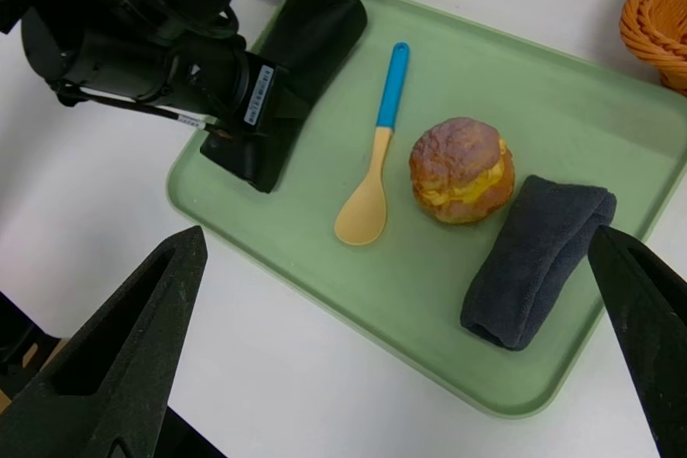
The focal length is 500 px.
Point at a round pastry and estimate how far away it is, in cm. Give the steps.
Pixel: (460, 154)
Opposite edges: (453, 119), (470, 223)
Size in the image = √((470 - 453)² + (223 - 119)²) = 105 px
Actual size ≈ 7.6 cm
Depth = focal length × actual size / size in the image = 500 × 7.6 / 105 = 36.2 cm
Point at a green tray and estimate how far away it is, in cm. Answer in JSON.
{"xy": [598, 129], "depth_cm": 38.3}
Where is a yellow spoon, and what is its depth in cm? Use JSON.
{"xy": [360, 222], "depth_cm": 41.3}
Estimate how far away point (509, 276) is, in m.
0.330
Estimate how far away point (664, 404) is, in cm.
8.8
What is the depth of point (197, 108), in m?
0.338
